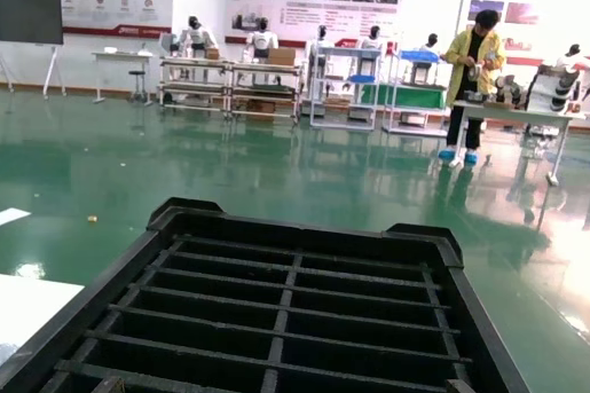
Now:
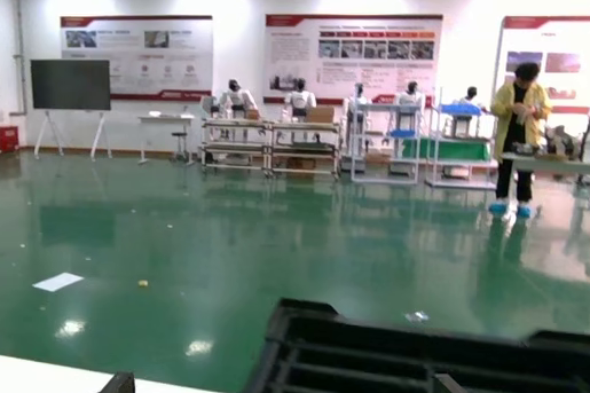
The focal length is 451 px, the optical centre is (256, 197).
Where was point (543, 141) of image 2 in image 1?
[494, 90]
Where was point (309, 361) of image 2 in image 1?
[189, 250]
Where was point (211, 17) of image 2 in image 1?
out of view
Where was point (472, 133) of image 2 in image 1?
[430, 81]
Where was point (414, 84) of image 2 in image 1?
[376, 28]
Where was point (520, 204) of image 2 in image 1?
[468, 151]
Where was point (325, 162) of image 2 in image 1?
[285, 105]
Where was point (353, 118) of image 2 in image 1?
[314, 62]
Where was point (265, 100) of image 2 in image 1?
[226, 39]
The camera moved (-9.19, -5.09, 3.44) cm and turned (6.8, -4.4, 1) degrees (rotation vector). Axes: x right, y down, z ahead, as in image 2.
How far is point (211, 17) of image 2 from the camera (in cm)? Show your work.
In image 1: out of view, so can't triangulate
Depth by eye ~ 679.9 cm
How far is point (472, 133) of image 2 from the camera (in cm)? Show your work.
In image 1: (430, 81)
Lens distortion: small
Without the rotation = (430, 81) rotated by (-6.8, 4.4, -1) degrees = (465, 130)
Parallax in x = 465 - 472 = -7 px, too small to triangulate
Depth by eye ~ 605.2 cm
